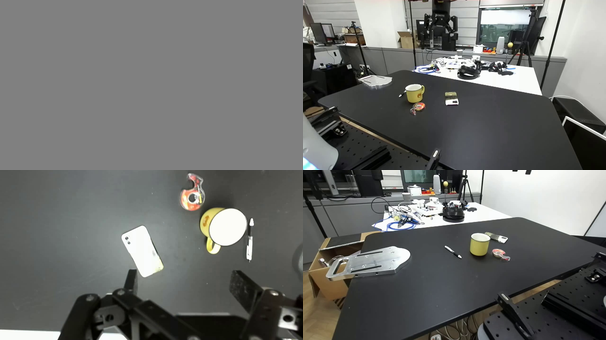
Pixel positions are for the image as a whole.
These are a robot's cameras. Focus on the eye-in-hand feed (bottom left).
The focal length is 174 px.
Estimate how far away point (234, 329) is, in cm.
8.5
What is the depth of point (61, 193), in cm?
44.7
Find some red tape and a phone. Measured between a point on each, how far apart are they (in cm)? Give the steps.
Red tape: at (196, 190), depth: about 46.2 cm
Phone: at (143, 250), depth: about 51.5 cm
Gap across the image: about 21.4 cm
Depth gap = 51.5 - 46.2 = 5.3 cm
Distance = sqrt(gap across the image^2 + depth gap^2) = sqrt(21.4^2 + 5.3^2) = 22.0 cm
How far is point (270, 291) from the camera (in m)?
0.118
